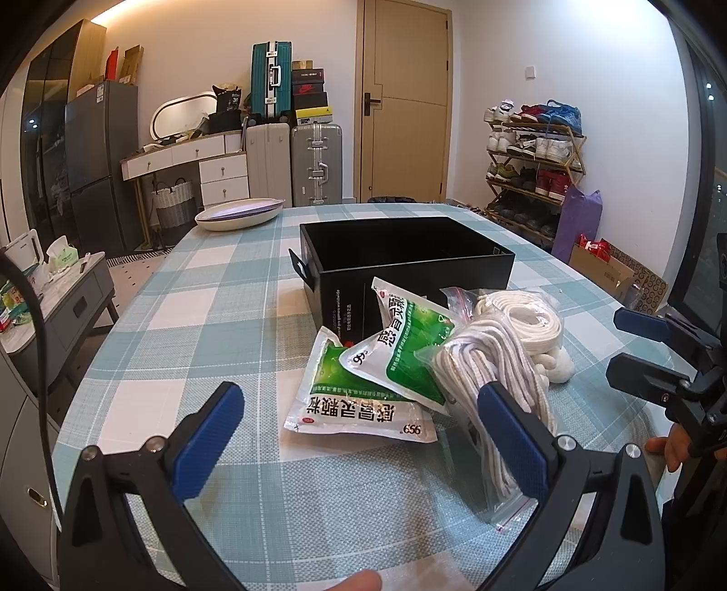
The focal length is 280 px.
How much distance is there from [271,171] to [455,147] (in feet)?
5.661

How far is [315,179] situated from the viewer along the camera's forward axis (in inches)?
68.87

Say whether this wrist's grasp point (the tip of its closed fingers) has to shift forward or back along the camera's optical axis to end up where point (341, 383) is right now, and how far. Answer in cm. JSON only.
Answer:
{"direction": "forward", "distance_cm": 2.2}

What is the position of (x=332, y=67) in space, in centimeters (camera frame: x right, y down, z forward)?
(-24.0, -191.8, 167.0)

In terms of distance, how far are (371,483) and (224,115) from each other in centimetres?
206.0

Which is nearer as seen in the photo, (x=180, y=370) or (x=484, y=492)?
(x=484, y=492)

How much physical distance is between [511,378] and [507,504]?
70mm

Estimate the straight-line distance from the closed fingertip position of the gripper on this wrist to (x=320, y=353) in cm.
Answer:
4.6

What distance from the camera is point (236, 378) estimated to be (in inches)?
7.43

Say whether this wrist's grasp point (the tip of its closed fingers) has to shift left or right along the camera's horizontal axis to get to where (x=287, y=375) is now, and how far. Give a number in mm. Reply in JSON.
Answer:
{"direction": "left", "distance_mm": 54}

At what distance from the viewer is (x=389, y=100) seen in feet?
6.380

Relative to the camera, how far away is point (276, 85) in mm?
1361

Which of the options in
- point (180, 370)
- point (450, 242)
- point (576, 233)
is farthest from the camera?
point (576, 233)

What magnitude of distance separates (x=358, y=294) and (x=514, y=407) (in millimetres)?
130

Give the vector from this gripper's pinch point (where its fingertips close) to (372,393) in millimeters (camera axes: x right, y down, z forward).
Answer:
(6, 15, 18)

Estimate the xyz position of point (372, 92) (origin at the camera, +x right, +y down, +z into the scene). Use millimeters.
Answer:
(90, -1775, 1879)

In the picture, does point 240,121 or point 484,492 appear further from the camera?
point 240,121

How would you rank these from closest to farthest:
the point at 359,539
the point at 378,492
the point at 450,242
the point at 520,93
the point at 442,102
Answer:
1. the point at 359,539
2. the point at 378,492
3. the point at 450,242
4. the point at 520,93
5. the point at 442,102

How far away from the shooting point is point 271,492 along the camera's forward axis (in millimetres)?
119

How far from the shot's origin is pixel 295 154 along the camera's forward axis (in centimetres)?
163.4

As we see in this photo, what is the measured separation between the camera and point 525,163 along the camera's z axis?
4.720 feet

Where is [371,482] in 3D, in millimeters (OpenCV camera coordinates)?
(5, 97, 129)

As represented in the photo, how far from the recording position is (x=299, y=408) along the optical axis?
15.0 cm

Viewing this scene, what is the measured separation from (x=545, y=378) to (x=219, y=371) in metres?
0.237

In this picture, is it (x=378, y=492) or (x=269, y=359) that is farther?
(x=269, y=359)

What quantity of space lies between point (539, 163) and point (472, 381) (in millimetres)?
1660

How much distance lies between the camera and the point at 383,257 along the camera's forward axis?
0.313 m
